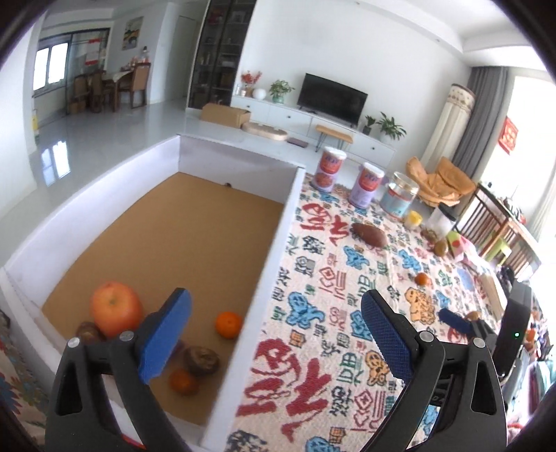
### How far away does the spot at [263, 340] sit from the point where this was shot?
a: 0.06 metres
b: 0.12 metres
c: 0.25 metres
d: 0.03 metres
c

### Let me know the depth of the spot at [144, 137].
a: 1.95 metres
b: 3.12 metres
a

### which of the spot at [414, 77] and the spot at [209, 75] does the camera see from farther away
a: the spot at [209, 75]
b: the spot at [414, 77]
a

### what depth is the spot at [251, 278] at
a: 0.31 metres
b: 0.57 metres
a

